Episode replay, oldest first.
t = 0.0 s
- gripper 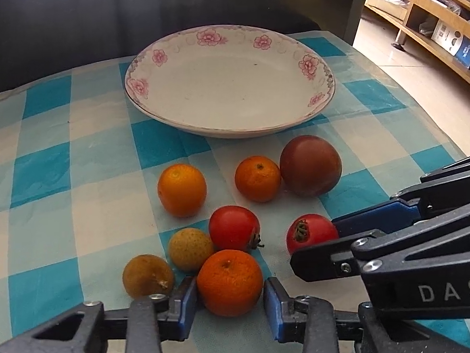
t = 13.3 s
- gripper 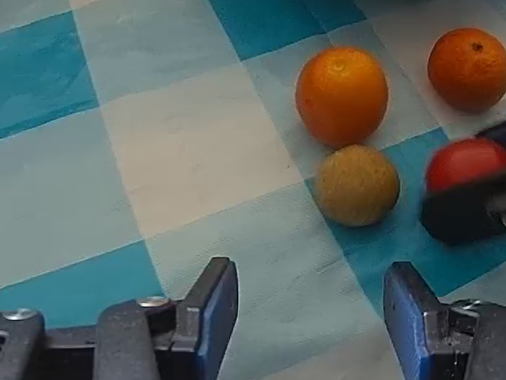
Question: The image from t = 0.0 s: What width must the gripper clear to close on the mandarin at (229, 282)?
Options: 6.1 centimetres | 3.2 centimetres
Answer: 3.2 centimetres

